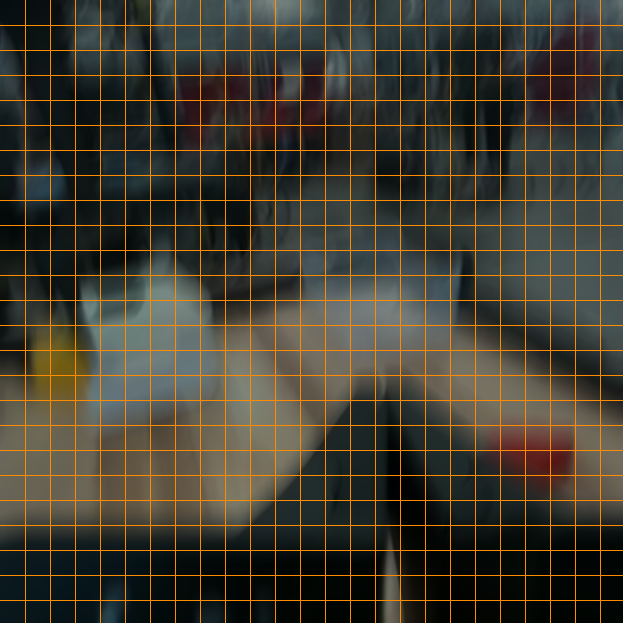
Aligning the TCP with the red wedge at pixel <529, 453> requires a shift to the right.
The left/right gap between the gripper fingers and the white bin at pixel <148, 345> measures 0.17 metres to the left.
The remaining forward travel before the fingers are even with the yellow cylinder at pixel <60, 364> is 0.19 metres.
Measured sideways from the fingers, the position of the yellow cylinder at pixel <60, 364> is 0.16 metres to the left.
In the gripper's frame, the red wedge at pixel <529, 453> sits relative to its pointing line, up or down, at 0.16 metres down.
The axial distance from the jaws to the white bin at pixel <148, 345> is 0.37 metres.
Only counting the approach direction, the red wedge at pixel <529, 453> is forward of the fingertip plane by 0.23 metres.
